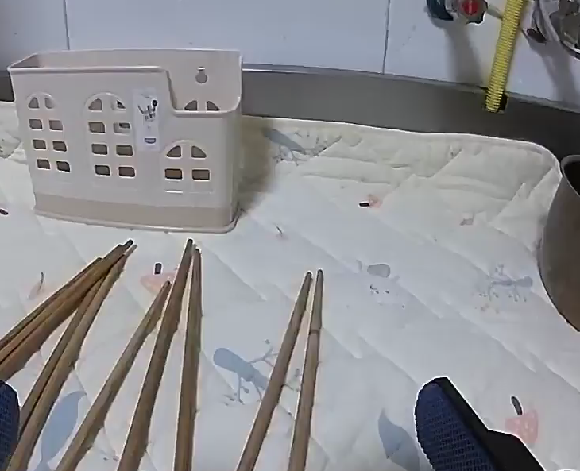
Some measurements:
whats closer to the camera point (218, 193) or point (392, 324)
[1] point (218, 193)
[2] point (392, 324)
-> [2]
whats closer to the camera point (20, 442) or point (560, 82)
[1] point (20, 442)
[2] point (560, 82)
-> [1]
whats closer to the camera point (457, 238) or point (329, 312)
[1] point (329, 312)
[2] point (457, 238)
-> [1]
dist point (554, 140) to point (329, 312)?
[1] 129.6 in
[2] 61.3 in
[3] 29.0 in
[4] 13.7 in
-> [4]
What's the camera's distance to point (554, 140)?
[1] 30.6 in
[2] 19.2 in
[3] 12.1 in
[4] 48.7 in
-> [2]
